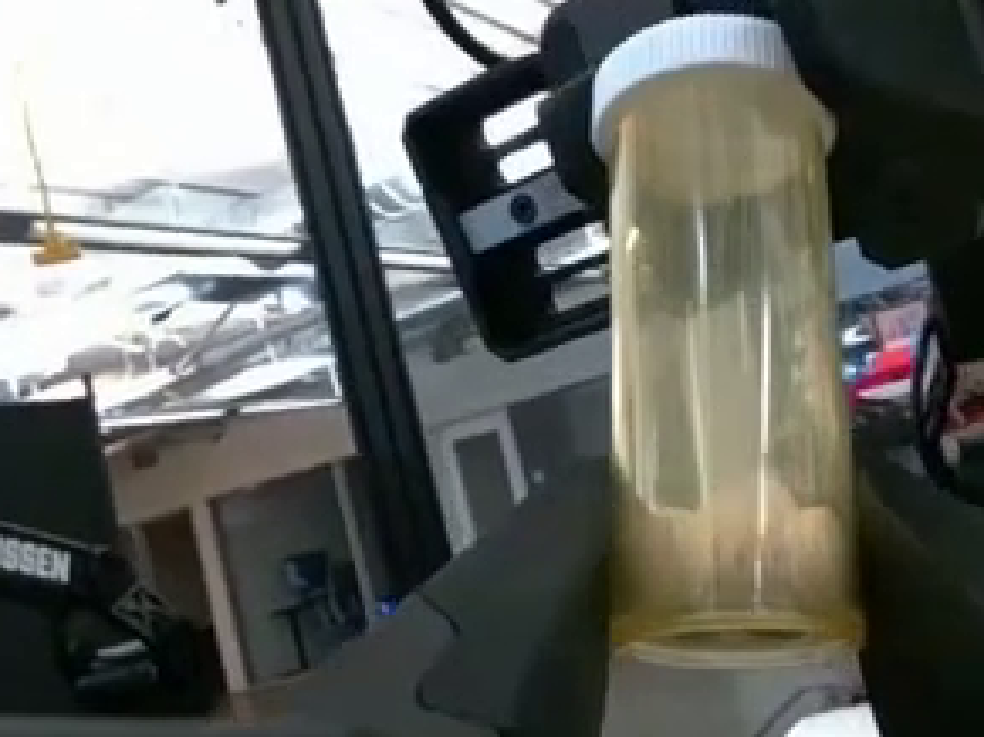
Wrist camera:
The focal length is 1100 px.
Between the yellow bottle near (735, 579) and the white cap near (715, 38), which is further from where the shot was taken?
The white cap, I'd say.
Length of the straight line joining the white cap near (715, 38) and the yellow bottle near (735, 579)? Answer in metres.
It's about 0.058 metres.
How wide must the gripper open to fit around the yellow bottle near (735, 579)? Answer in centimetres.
Probably around 2.2 centimetres.
